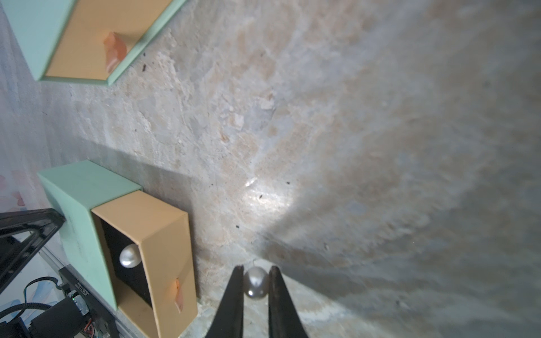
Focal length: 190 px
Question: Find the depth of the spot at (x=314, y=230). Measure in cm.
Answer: 8.4cm

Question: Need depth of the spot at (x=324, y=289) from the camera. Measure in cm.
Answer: 9.0cm

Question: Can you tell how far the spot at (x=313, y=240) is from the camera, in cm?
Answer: 8.6cm

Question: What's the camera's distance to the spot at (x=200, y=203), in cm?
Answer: 11.8cm

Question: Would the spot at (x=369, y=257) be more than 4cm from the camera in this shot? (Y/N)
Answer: Y

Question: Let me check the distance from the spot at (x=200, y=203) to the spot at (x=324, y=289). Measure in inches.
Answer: 3.2in

